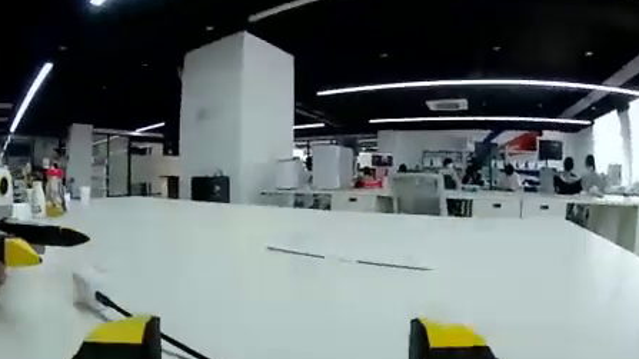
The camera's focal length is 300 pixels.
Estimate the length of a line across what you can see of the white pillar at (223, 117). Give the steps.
Physical size ~ 147.3 cm
Edge pixels: (180, 117), (293, 117)
Apparent size = 293 - 180 = 113 px
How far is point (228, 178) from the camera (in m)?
3.23
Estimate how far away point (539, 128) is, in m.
4.19
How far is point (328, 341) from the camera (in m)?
0.23
